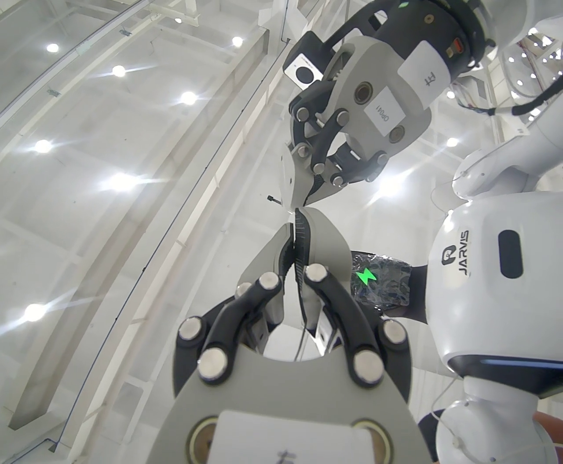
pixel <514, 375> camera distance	9 inches
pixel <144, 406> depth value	195 inches
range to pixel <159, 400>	201 inches
